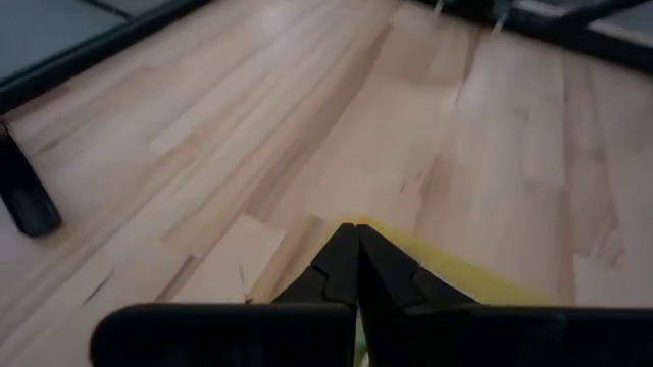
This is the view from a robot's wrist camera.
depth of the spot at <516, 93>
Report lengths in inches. 17.5 in
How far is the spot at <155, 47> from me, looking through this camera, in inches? 16.0 in
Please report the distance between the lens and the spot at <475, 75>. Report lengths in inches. 18.1 in
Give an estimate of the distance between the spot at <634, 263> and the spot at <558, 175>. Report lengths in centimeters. 10.3 cm
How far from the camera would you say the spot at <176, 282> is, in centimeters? 23.1 cm
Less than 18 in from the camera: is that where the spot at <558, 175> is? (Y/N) Y
